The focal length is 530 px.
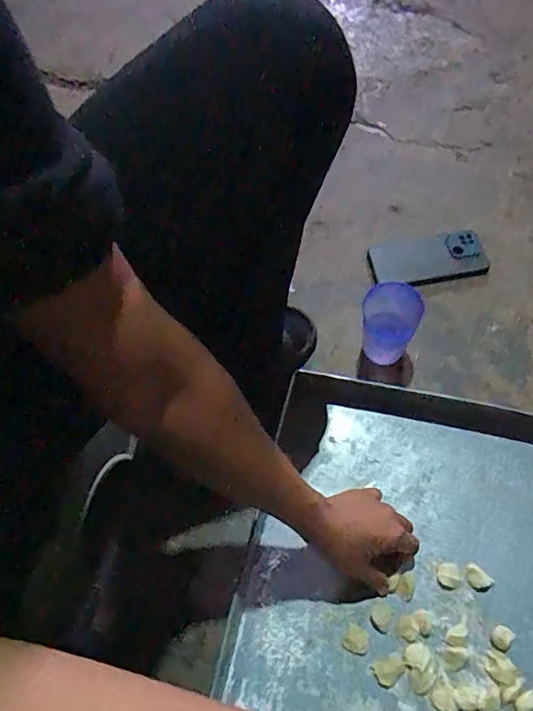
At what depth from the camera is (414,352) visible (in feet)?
2.495

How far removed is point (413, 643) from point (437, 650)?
0.086 ft

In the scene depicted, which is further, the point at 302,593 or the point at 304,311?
the point at 304,311

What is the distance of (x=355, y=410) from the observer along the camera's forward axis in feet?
2.344

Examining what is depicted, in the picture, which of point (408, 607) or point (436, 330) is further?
point (436, 330)

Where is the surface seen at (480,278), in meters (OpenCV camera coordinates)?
(0.327, -0.117, 0.803)

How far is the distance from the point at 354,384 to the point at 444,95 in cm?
65.1

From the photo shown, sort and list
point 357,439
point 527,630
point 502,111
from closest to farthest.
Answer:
1. point 527,630
2. point 357,439
3. point 502,111

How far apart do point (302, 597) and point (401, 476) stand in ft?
0.622

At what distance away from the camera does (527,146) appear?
944 mm

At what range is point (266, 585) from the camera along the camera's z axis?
2.076ft

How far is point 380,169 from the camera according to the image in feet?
3.194

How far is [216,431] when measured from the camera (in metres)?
0.427

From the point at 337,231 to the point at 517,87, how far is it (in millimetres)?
487

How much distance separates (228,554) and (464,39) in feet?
3.539

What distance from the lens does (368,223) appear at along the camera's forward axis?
0.874 meters

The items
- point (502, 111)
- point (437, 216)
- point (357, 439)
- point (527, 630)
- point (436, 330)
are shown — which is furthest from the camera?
point (502, 111)

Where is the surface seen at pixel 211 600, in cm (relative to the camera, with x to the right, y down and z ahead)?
(-6.4, 28.8, 62.5)

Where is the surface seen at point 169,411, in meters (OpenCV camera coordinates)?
(-0.072, 0.042, 0.402)

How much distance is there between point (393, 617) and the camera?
598 mm

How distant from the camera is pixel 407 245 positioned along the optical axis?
84.2 centimetres

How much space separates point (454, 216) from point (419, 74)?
356mm

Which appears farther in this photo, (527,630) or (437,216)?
(437,216)
